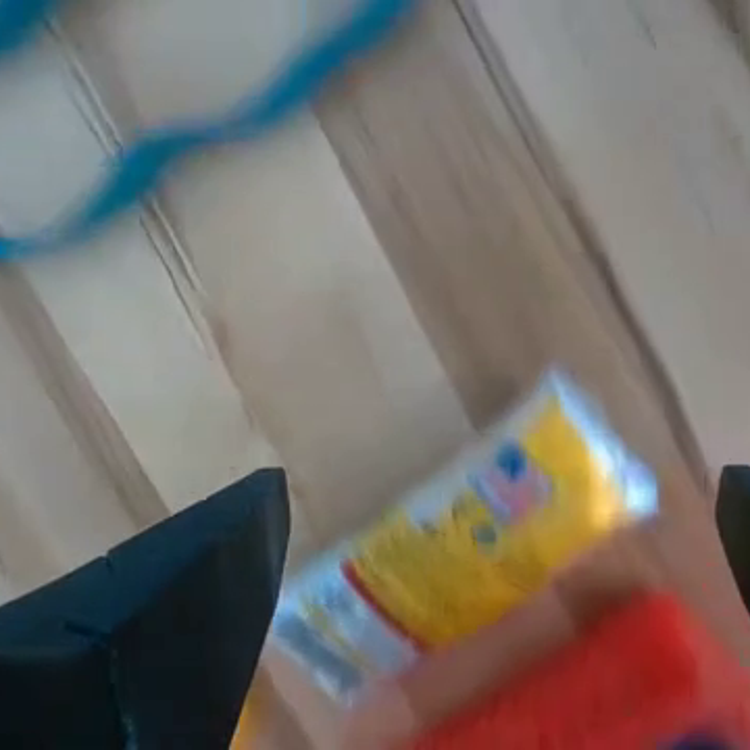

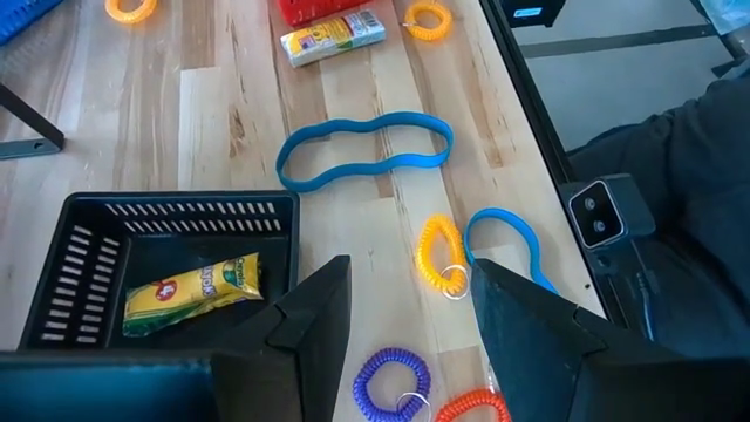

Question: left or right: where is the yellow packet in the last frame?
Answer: Left.

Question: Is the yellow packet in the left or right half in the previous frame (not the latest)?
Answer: Right.

